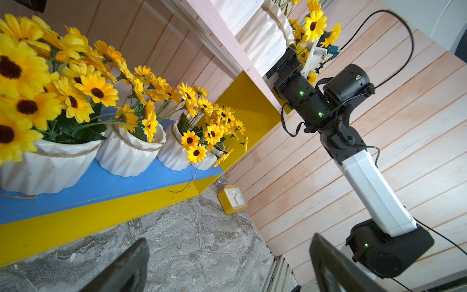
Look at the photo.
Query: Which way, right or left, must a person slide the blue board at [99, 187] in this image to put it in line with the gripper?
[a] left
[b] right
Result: b
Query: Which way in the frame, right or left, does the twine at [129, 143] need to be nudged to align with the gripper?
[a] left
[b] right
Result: b
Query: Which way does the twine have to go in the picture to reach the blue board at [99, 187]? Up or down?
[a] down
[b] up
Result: a
